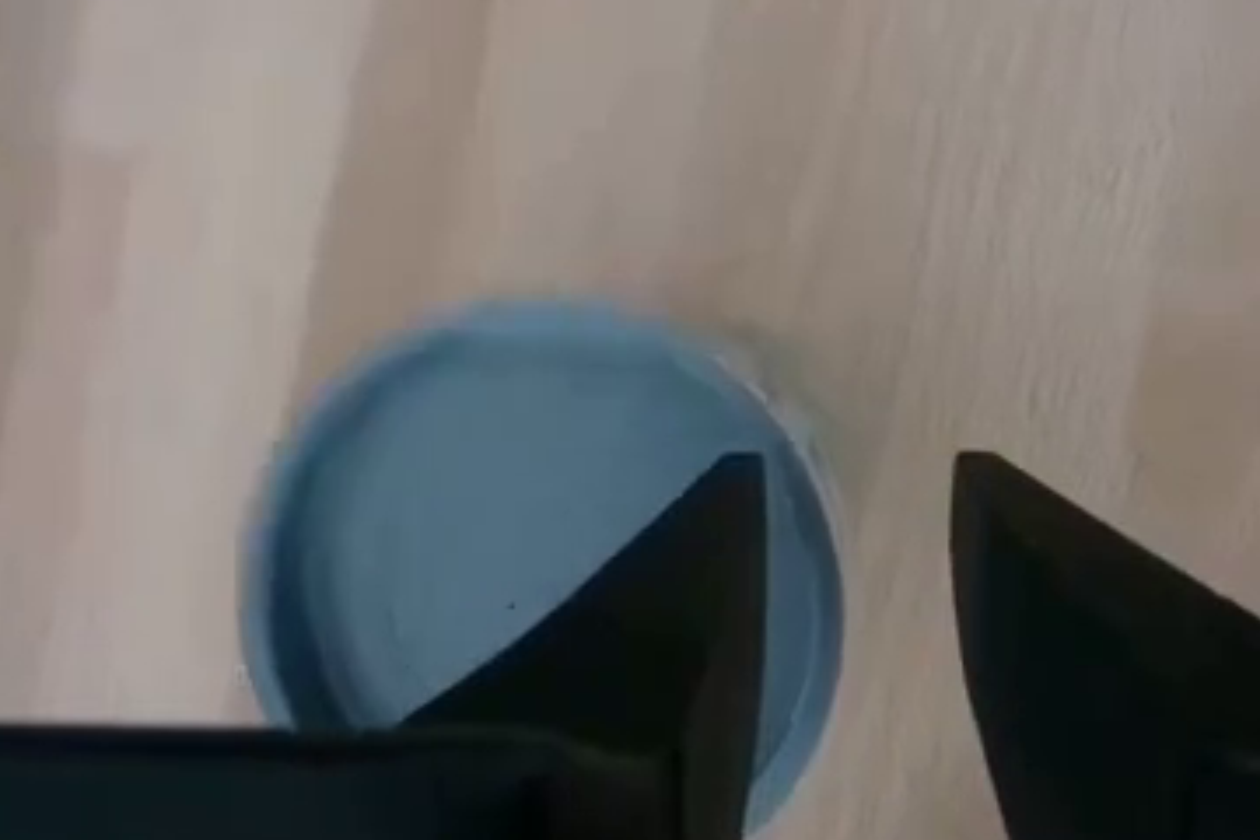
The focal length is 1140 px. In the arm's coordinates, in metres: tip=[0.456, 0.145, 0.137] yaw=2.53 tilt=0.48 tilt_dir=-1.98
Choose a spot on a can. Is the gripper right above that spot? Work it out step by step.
Can: at (442, 547)
Going straight down, the gripper lands at: (864, 469)
Error right in the image ≈ -0.051 m
Error up in the image ≈ -0.008 m
Image right, in the arm's axes = (cos(yaw), sin(yaw)) = (cos(2.53), sin(2.53)) = (-0.819, 0.574)
Image up, in the arm's axes = (-sin(yaw), cos(yaw)) = (-0.574, -0.819)
Move = error right * image right + error up * image up = -0.051 * (-0.819, 0.574) + (-0.008) * (-0.574, -0.819) = (0.046, -0.023) m
Target = tip + move = (0.456, 0.145) + (0.046, -0.023) = (0.502, 0.122) m
Distance to move = sqrt(0.046^2 + (-0.023)^2) = 0.051 m
Lined up (within 0.02 m)? 0.051 >= 0.02, so no
